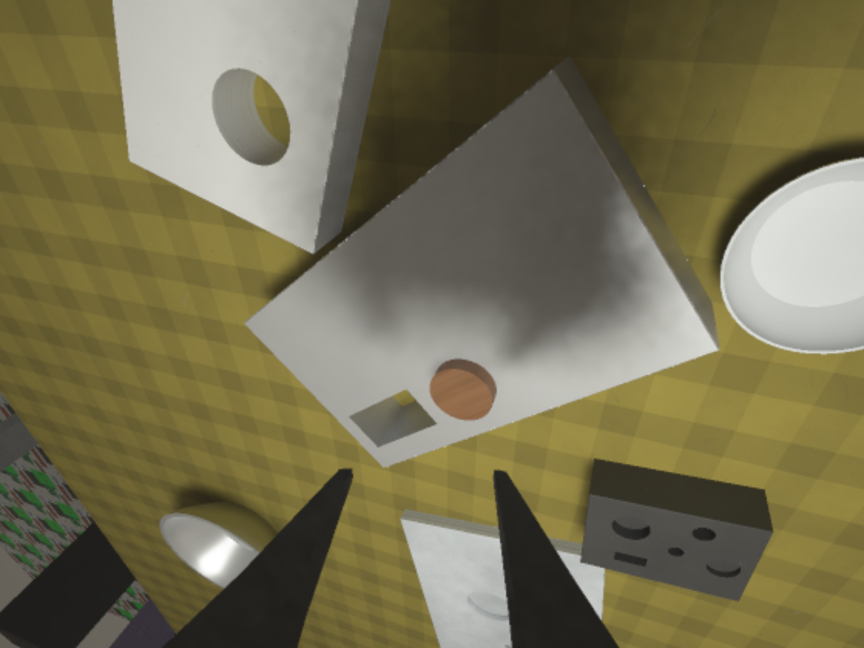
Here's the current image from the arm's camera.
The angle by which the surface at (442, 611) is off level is 0°.
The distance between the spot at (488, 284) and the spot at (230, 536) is 0.416 meters.
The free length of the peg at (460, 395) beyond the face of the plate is 0.007 meters.
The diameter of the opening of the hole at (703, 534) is 0.010 meters.
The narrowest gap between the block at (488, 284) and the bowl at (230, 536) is 0.190 meters.
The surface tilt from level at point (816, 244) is 0°.
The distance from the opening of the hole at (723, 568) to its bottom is 0.003 meters.
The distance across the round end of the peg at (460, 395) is 0.029 meters.
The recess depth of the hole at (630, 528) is 0.007 meters.
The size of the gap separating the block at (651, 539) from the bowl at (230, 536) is 0.256 meters.
